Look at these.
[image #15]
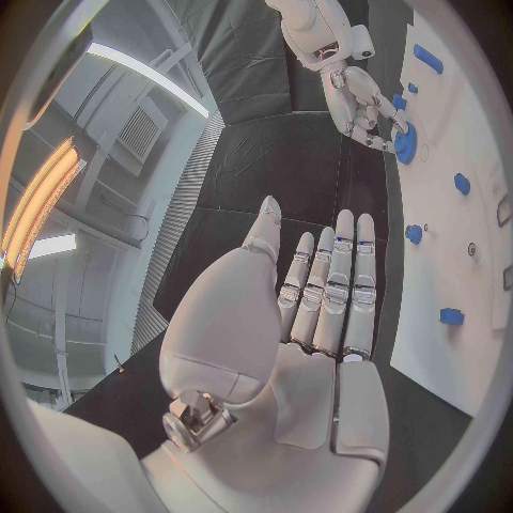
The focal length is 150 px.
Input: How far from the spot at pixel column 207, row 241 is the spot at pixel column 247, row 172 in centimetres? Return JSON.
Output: {"answer_cm": 46.4}
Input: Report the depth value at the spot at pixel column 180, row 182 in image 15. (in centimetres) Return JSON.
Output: {"answer_cm": 129.9}
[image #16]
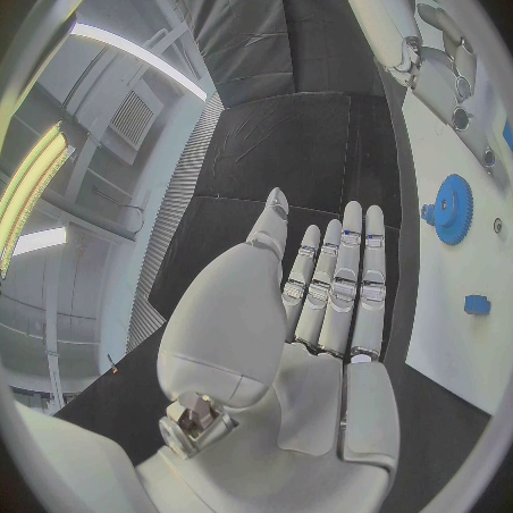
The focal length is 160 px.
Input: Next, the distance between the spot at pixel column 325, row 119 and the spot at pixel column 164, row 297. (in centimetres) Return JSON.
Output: {"answer_cm": 137.8}
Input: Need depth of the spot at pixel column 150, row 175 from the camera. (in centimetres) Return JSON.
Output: {"answer_cm": 140.0}
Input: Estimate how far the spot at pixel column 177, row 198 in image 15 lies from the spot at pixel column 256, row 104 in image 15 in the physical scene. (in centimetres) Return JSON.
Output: {"answer_cm": 101.8}
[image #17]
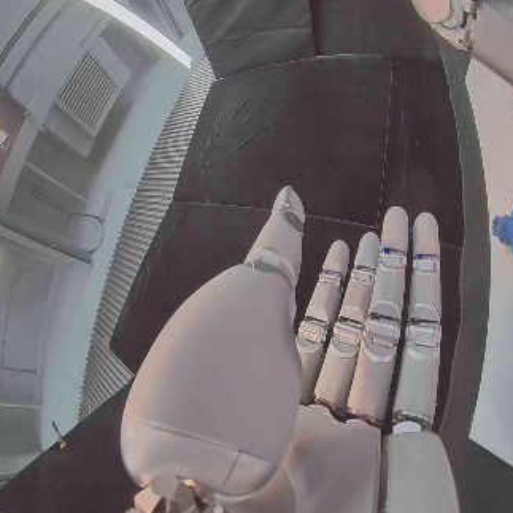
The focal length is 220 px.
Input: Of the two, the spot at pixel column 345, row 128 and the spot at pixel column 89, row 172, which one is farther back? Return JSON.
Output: {"answer": "spot at pixel column 89, row 172"}
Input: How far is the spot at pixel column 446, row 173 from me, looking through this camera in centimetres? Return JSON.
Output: {"answer_cm": 57.0}
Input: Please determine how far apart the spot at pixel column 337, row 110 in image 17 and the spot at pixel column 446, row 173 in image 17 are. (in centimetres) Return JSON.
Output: {"answer_cm": 49.4}
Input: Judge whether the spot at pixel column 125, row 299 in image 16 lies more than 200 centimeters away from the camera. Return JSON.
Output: {"answer": false}
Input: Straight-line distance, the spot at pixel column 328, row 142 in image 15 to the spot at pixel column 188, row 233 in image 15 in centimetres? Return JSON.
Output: {"answer_cm": 111.4}
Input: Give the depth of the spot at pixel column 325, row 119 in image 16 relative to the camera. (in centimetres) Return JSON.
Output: {"answer_cm": 75.2}
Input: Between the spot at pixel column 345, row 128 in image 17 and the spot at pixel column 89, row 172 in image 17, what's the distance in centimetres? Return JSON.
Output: {"answer_cm": 195.6}
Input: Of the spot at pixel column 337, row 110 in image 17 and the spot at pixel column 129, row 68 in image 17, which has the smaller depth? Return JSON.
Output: {"answer": "spot at pixel column 337, row 110 in image 17"}
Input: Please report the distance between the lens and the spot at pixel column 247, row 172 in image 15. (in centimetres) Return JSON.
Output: {"answer_cm": 93.7}
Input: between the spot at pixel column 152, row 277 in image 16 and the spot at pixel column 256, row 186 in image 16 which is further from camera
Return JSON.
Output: {"answer": "spot at pixel column 152, row 277 in image 16"}
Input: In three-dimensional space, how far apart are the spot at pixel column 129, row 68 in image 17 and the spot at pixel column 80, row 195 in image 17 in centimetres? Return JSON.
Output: {"answer_cm": 110.1}
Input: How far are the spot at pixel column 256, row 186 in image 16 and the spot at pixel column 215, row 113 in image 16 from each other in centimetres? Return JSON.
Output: {"answer_cm": 101.4}
